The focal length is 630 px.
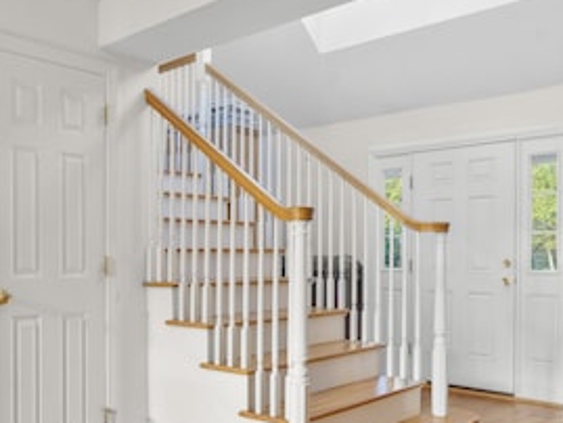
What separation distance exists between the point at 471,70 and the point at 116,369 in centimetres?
327

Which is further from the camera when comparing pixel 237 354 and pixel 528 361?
pixel 528 361

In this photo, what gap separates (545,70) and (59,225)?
3417 millimetres

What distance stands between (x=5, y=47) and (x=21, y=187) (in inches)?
24.3

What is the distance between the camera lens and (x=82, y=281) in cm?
305

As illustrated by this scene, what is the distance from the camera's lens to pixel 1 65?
9.28ft

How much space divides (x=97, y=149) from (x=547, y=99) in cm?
325

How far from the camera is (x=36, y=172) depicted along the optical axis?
2.92m

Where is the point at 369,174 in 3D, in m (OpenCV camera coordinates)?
(0.76, -0.30, 5.59)

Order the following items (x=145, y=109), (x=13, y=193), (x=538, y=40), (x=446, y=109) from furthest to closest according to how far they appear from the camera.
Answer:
(x=446, y=109)
(x=538, y=40)
(x=145, y=109)
(x=13, y=193)

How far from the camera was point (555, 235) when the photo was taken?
460 centimetres

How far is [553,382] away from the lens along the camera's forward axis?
14.8ft

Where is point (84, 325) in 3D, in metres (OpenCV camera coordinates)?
(-0.97, 0.56, 3.05)

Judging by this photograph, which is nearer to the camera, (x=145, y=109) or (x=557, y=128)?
(x=145, y=109)

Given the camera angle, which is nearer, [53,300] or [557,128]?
[53,300]

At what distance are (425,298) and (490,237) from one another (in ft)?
2.68

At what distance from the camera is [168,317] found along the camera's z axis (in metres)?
3.23

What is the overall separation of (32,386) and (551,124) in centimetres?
384

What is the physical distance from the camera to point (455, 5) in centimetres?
436

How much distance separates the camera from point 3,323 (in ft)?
8.98

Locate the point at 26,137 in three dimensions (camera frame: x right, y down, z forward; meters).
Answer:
(-1.16, -0.33, 2.89)

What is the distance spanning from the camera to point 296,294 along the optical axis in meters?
2.54

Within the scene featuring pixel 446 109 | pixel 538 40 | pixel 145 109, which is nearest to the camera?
pixel 145 109
